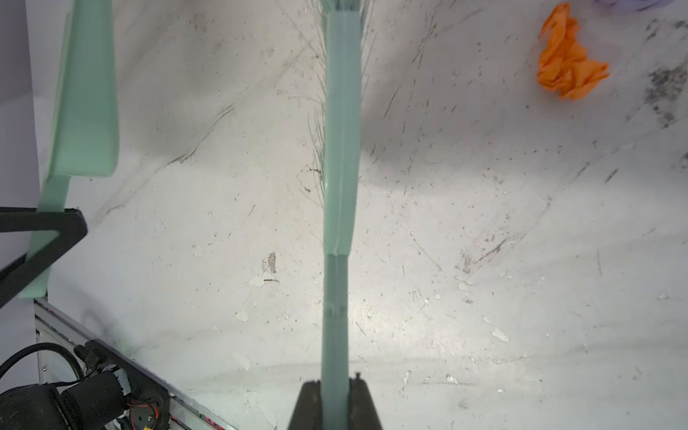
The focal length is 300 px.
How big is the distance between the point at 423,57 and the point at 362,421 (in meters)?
0.206

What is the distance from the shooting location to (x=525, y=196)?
7.51 inches

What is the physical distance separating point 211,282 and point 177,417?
19.6 centimetres

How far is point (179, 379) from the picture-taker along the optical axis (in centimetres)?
36.5

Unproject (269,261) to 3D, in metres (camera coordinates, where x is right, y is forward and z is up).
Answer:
(-0.071, 0.284, -0.041)

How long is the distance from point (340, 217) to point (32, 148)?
702 millimetres

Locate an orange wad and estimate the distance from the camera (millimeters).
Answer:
(569, 59), 175 millimeters

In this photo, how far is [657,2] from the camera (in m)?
0.160

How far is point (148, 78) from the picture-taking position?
0.341 metres

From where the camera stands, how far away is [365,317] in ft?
0.802

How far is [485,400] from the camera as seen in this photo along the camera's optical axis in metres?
0.210

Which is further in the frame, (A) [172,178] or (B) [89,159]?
(A) [172,178]

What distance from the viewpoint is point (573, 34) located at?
174mm

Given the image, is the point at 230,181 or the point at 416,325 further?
the point at 230,181

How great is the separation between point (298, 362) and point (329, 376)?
0.217m

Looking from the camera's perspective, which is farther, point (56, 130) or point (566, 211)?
point (566, 211)

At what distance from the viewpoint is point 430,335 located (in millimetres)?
223

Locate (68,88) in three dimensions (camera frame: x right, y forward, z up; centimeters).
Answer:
(-14.4, 15.3, 6.2)

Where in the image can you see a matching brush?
(341, 124)
